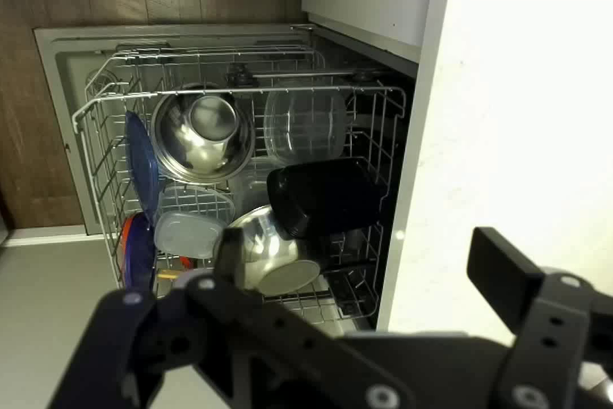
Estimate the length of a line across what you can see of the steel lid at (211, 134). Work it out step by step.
Actual span ≈ 18.0 cm
Edges: (154, 134), (254, 134)
Span in pixels = 254 - 154 = 100 px
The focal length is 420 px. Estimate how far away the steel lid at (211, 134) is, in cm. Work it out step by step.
Distance from the camera = focal length · actual span / span in pixels = 420 · 18.0 / 100 = 75.6 cm
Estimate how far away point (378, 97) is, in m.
0.789
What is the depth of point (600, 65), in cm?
49.1
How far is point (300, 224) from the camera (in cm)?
71.3
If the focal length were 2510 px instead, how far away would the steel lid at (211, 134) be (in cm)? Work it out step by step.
Distance from the camera = focal length · actual span / span in pixels = 2510 · 18.0 / 100 = 451.8 cm
